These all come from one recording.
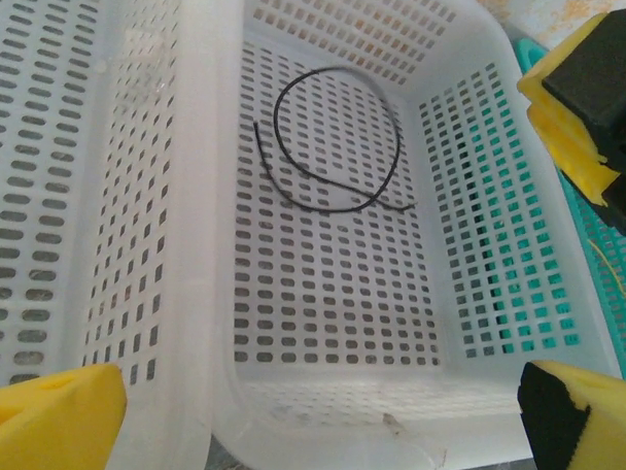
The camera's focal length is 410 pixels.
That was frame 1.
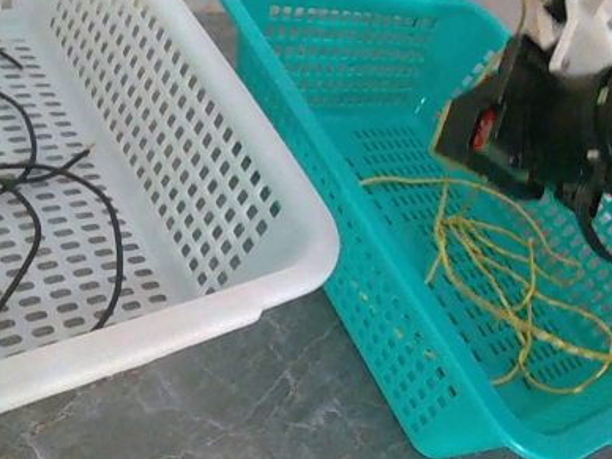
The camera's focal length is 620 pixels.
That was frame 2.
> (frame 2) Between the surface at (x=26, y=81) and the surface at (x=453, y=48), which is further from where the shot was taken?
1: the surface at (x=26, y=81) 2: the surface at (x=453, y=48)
2
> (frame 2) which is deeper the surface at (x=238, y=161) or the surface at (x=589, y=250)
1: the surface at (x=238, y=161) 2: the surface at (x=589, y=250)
2
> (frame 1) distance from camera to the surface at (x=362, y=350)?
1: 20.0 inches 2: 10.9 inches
2
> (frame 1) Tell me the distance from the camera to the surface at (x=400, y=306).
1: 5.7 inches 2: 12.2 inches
2
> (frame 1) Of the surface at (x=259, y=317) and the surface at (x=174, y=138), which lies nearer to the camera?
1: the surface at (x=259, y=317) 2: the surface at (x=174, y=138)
2
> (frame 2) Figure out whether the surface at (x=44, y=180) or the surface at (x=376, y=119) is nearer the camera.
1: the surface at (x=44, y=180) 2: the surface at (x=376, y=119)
1
